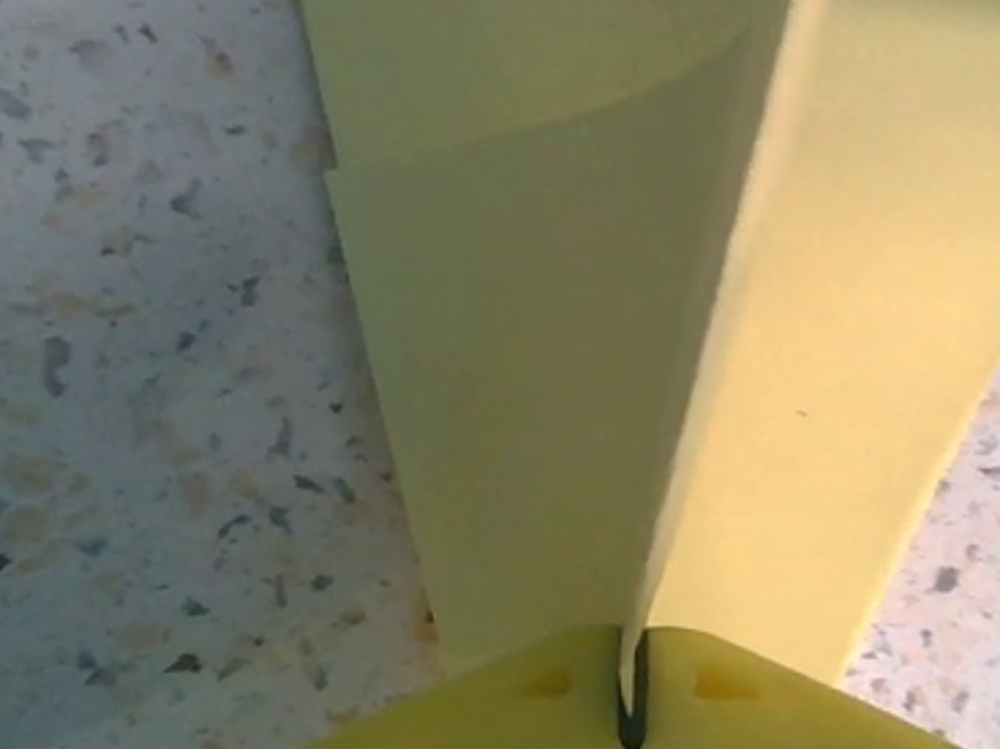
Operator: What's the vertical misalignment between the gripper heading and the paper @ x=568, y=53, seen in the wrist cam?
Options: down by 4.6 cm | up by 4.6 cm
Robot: up by 4.6 cm
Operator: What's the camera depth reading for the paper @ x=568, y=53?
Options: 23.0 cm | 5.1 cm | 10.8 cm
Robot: 10.8 cm
